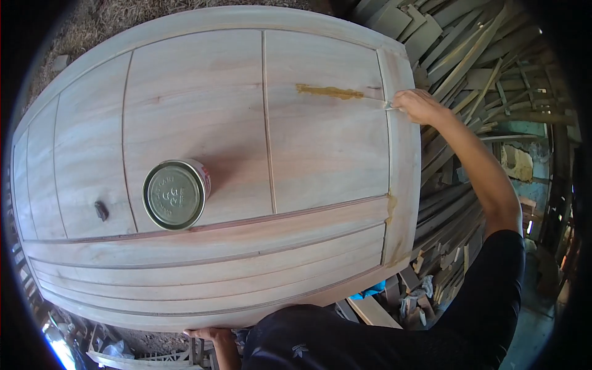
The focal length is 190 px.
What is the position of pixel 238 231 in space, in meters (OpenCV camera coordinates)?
(-0.133, 0.090, 0.394)

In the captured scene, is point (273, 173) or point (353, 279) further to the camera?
point (353, 279)

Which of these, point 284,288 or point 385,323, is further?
point 385,323

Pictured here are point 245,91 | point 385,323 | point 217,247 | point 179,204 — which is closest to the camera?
point 179,204

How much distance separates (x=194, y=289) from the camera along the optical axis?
382 millimetres

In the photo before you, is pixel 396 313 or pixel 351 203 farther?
pixel 396 313

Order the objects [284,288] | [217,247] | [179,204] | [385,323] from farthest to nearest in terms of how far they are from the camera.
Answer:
[385,323] > [284,288] > [217,247] > [179,204]

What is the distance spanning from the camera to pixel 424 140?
4.120ft

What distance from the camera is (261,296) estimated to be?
446mm

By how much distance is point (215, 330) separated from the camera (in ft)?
1.27

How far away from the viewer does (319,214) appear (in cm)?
45.4

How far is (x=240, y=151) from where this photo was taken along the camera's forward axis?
0.37m

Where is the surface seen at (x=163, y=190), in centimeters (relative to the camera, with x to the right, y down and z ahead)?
(-20.2, 0.0, 23.1)

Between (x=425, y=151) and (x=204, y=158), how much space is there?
63.76 inches

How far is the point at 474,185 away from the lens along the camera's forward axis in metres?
0.23

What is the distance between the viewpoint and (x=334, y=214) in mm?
469

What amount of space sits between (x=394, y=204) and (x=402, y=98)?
32.2cm

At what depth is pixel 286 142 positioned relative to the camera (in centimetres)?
39.7

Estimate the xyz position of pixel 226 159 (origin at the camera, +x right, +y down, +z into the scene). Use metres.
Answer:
(-0.145, -0.064, 0.360)

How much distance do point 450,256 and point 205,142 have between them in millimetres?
2141

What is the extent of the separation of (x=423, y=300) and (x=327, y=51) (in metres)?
2.20

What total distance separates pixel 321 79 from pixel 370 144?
0.21m

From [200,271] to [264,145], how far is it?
33.3 cm
